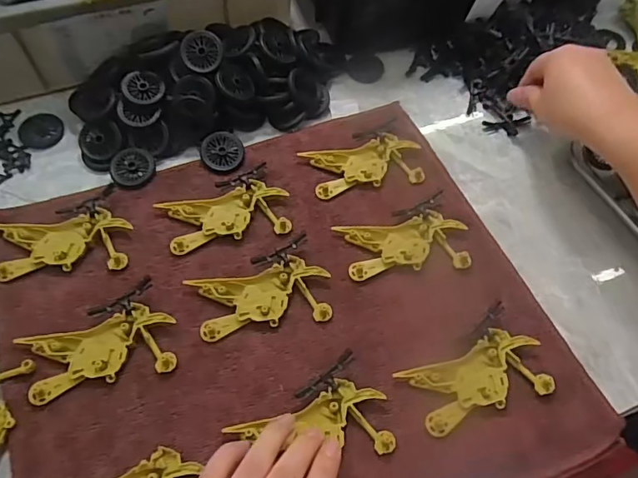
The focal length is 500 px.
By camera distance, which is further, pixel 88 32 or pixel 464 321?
pixel 88 32

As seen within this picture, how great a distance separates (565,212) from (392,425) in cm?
25.0

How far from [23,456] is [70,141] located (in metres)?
0.271

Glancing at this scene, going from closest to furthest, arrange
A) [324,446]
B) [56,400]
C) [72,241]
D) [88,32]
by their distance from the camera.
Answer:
[324,446]
[56,400]
[72,241]
[88,32]

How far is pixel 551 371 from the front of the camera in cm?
35.9

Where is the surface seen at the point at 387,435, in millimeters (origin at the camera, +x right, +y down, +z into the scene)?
(46, 134, 335)

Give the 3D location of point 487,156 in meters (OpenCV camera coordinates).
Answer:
(0.160, -0.078, 0.471)

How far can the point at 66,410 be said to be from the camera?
0.337 m

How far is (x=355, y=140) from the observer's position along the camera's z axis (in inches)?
17.96

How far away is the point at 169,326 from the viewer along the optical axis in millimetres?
365

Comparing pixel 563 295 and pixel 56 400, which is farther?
pixel 563 295

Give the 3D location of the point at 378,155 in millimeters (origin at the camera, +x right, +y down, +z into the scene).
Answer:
(54, -76, 449)

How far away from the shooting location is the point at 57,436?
0.329m

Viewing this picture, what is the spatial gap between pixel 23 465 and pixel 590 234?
467 mm

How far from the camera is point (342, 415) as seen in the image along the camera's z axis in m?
0.337

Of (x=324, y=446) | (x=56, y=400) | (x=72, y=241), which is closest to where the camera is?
(x=324, y=446)

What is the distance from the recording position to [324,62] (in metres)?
0.496

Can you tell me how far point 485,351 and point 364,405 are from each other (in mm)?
99

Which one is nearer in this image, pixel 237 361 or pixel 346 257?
pixel 237 361

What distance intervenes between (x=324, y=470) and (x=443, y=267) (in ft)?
0.604

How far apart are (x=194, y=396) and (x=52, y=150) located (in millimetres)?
268

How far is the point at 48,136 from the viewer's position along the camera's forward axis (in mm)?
456

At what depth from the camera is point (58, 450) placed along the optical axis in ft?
1.065
